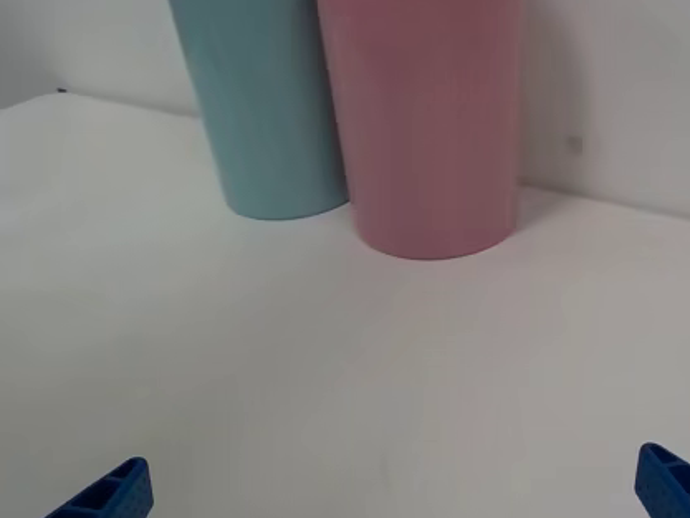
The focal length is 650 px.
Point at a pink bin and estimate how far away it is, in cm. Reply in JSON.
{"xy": [426, 67], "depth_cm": 45.4}
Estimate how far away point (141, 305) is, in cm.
52.6
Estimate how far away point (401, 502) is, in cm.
34.9
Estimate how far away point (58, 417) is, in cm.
42.6
